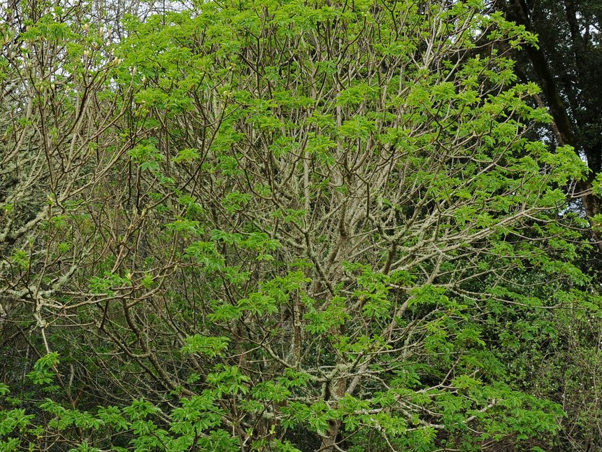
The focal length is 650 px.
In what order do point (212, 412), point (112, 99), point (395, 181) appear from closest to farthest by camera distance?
point (212, 412) < point (112, 99) < point (395, 181)

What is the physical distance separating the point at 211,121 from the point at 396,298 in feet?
11.7

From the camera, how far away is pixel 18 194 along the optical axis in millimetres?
5909

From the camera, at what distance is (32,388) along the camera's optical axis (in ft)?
30.6

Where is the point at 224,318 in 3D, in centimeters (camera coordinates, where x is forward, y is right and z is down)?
(639, -75, 91)

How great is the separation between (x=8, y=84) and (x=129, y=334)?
10.8ft

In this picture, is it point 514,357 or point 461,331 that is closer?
point 461,331

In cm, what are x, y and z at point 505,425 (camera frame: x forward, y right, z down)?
(758, 233, 228)

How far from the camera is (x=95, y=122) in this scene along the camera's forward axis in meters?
6.57

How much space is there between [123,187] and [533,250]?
528 centimetres

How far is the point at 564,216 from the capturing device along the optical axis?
369 inches

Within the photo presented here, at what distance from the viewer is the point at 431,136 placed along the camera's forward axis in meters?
7.28

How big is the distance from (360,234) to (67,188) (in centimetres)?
393

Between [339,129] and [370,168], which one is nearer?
[339,129]

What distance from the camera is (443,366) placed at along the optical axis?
8.92 meters

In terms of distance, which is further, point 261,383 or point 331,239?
point 331,239

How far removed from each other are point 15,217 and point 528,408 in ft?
22.7

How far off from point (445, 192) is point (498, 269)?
2.02m

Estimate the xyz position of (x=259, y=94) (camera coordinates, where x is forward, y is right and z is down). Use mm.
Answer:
(7515, -476, -1512)

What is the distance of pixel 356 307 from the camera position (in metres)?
7.78

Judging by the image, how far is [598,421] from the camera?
968cm

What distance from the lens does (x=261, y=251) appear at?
656 cm

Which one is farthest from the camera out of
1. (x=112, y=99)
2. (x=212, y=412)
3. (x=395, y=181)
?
(x=395, y=181)
